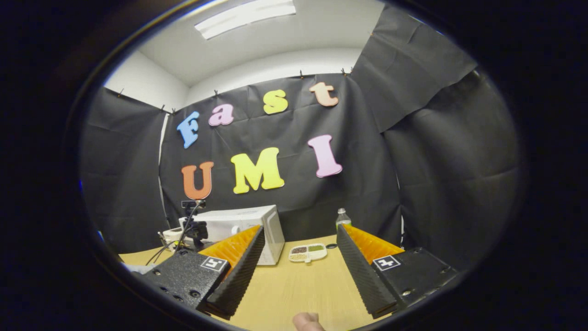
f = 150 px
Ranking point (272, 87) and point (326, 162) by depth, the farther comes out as point (272, 87).
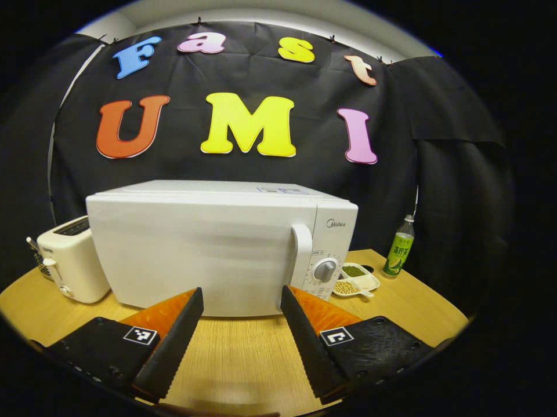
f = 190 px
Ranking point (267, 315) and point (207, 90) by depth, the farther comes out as point (207, 90).
